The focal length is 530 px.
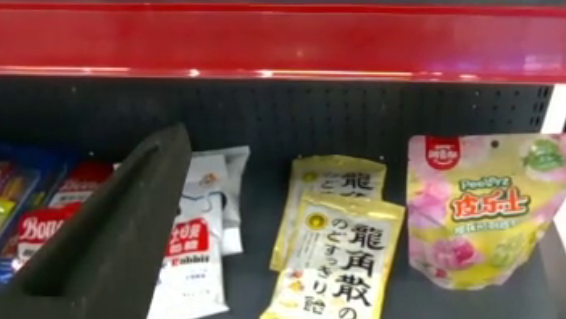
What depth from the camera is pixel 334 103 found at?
72.0cm

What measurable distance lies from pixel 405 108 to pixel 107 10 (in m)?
0.49

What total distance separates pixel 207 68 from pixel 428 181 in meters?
0.31

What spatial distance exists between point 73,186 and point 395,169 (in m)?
0.46

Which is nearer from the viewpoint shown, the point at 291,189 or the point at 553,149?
the point at 553,149

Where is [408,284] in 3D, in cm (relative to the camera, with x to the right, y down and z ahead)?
(15.3, 15.1, 62.5)

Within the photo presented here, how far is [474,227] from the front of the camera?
1.792ft

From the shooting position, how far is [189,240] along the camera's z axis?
0.66 metres

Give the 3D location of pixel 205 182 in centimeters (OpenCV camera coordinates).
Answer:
(-9.6, 3.1, 71.0)

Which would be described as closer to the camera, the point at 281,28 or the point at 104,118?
the point at 281,28

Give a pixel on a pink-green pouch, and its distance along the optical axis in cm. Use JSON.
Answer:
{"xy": [489, 208], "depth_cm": 53.2}

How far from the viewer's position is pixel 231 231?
68.2 cm

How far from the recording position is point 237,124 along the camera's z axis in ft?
2.51

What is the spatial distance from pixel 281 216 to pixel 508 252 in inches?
11.69

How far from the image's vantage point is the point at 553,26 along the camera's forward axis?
25.7cm

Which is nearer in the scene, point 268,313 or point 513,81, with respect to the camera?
point 513,81

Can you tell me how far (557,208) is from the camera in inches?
21.08

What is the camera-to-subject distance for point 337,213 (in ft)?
2.24
